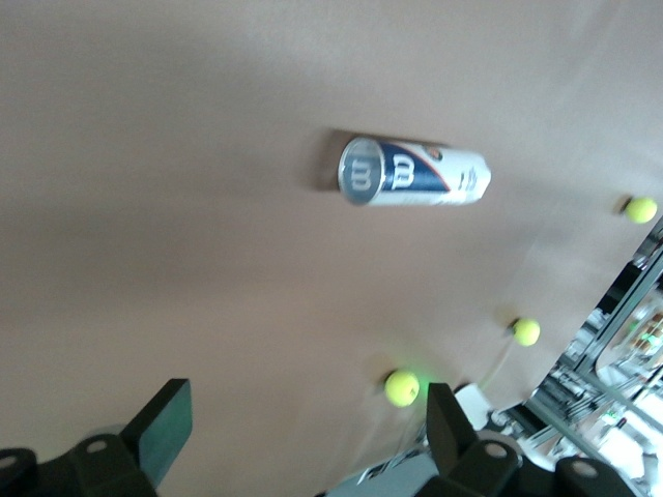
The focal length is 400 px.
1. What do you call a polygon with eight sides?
An octagon
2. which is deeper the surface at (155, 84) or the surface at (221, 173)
surface at (221, 173)
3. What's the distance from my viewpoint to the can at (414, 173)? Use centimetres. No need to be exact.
46
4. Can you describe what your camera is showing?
A blue and white cylindrical container lies on a pale, smooth surface near some yellow-green balls, with dark gripper fingers at the bottom edge and a cluttered area at the lower right.
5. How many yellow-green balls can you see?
I can see three yellow-green balls.
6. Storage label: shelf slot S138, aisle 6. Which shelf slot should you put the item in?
It should go in shelf slot S138.
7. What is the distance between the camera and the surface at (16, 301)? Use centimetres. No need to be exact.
35
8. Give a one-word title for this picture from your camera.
Tennis
